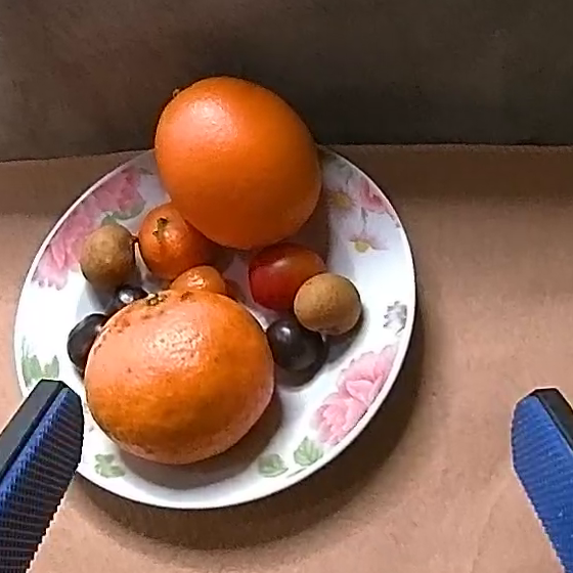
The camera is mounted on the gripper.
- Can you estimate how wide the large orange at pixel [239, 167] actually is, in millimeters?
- About 76 millimeters.
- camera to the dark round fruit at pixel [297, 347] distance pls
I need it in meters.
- About 0.253 meters.
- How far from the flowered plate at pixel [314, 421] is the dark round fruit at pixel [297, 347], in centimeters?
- About 3.3 centimeters.
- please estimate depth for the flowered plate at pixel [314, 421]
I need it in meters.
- About 0.234 meters.
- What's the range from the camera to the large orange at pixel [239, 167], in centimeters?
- About 24.5 centimeters.
